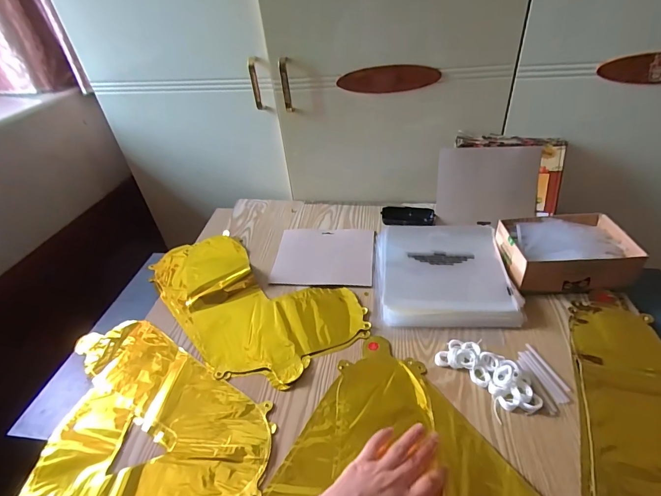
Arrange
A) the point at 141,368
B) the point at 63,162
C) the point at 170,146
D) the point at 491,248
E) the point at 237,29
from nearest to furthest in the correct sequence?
the point at 141,368 < the point at 491,248 < the point at 63,162 < the point at 170,146 < the point at 237,29

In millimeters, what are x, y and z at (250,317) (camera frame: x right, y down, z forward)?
(-138, 120, 627)

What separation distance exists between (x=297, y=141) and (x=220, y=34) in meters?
0.726

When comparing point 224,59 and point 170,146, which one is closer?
point 170,146

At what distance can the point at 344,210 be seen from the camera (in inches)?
34.40

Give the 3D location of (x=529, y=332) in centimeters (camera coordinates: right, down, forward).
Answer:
(30.4, 12.9, 55.9)

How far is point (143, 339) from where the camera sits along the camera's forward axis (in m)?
0.606

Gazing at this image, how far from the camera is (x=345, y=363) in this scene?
0.539 m

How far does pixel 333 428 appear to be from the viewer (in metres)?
0.470

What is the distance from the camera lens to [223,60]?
134.9 cm

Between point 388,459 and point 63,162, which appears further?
point 63,162

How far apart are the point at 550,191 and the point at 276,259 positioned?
0.573 meters

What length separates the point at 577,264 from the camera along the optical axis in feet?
1.923

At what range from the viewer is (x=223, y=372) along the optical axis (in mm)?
548

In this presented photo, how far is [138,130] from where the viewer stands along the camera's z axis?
42.31 inches

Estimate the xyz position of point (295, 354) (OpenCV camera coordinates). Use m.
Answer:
(-0.053, 0.162, 0.556)

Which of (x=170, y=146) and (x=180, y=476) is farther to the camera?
(x=170, y=146)

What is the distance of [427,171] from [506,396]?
0.516 metres

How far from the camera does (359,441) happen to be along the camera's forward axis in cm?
45.3

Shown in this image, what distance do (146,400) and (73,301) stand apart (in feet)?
1.780

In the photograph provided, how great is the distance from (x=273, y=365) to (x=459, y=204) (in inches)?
19.74

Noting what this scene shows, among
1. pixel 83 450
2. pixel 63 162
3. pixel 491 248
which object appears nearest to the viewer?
pixel 83 450

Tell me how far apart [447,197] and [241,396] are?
551 millimetres
